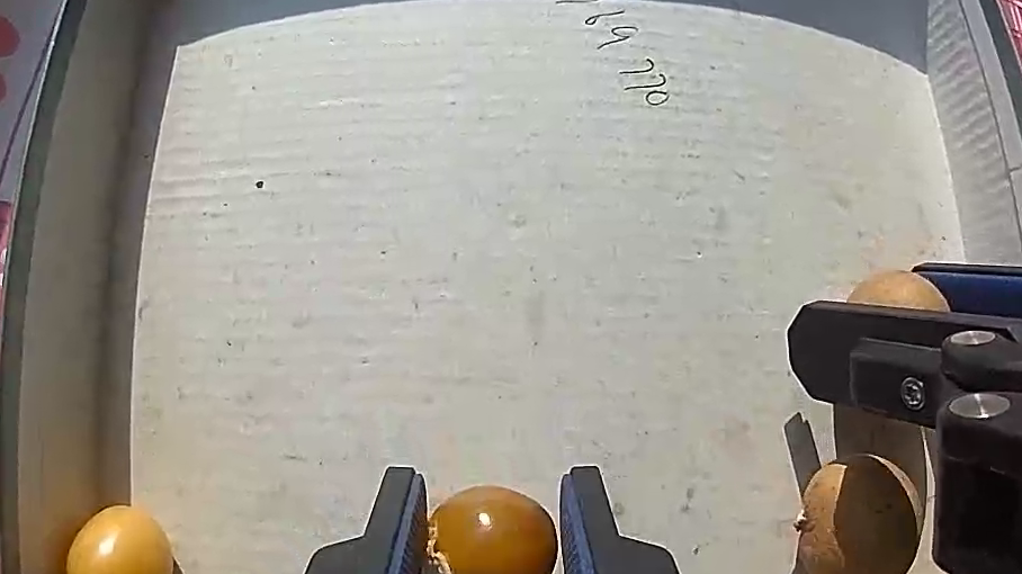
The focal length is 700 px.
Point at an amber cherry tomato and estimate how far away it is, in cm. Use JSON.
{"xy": [493, 546], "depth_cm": 10.9}
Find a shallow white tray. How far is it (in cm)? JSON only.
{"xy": [60, 172], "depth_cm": 11.3}
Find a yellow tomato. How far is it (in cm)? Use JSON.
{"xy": [118, 561], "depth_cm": 10.6}
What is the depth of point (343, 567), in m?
0.097
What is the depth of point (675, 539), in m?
0.128
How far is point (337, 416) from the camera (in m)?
0.129
